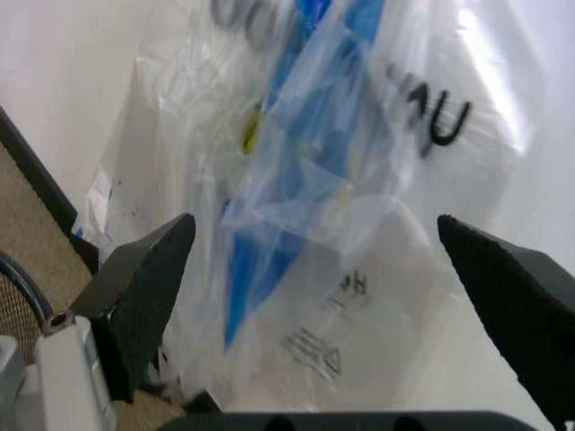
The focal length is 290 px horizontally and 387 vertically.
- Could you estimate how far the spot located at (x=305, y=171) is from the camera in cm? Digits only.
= 27.2
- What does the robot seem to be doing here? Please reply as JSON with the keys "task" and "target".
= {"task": "apparently reaching to grasp something", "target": "clear plastic bag with something blue in or under it"}
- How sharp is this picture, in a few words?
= Rather soft and slightly blurry
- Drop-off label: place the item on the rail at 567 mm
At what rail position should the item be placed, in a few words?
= At 567 mm
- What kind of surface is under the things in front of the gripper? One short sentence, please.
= They are on a plain white surface with a dark edge.
